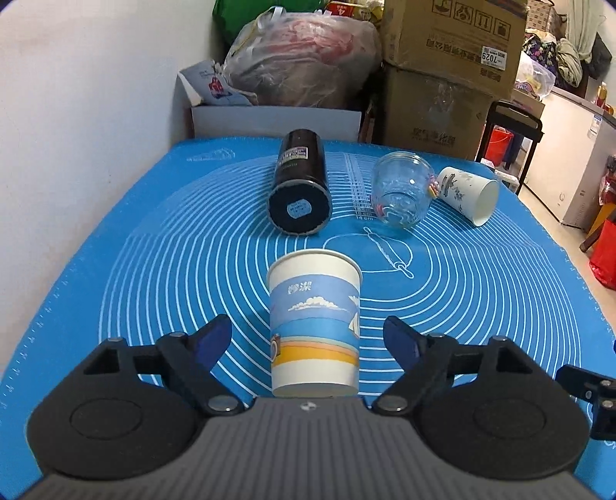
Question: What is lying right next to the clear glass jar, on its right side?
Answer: A white paper cup is lying on its side next to the jar.

Question: How far from the camera would you say point (193, 218) is? Use centimeters. Round it.
Answer: 32 cm

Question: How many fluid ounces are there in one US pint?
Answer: There are 16 US fluid ounces in one US pint.

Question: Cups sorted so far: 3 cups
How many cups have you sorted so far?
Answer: 3 cups

Question: Give me the depth of the paper cup at pixel (314, 323). Use centimeters. Round it.
Answer: 15 cm

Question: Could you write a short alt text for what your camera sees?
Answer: A robot gripper's two black fingers are on either side of an upright paper cup on a blue patterned table, with a black bottle-like container, a glass jar and another cup lying behind it.

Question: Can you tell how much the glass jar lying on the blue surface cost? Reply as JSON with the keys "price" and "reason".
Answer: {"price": null, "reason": "The photo doesn't show what the jar cost, so I can't tell."}

